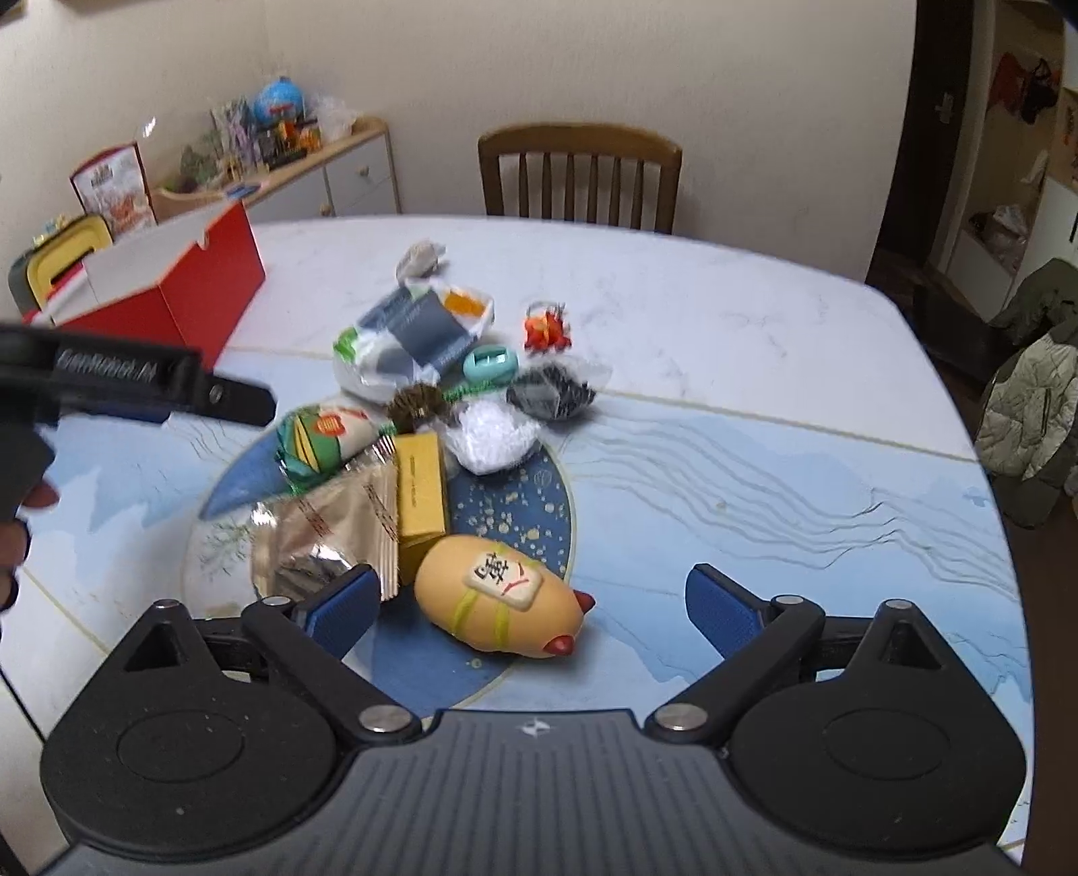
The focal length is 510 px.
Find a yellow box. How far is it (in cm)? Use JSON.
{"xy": [421, 476], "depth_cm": 26.7}
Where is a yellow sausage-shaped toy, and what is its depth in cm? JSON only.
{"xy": [488, 594], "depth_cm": 20.3}
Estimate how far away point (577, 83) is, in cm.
94.9
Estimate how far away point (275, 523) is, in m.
0.255
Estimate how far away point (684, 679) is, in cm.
21.6
